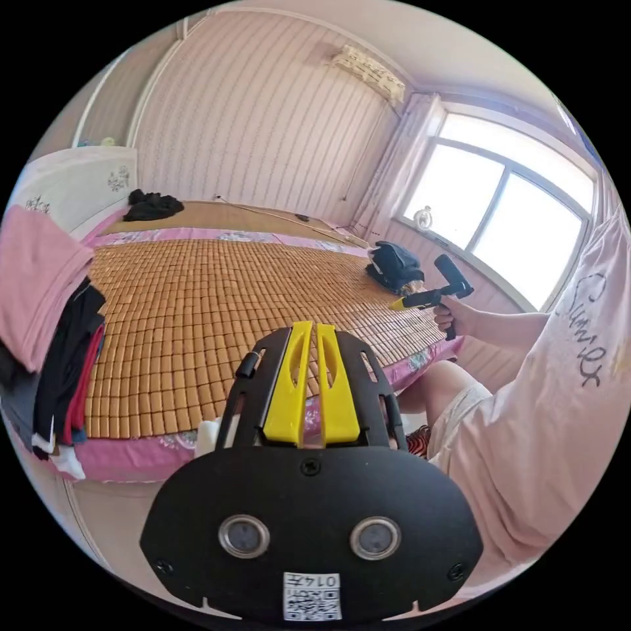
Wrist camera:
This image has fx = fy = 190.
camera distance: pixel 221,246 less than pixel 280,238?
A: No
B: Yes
B
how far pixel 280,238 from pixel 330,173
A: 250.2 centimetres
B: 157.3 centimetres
B
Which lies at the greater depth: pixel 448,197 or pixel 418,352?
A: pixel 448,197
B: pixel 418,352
A
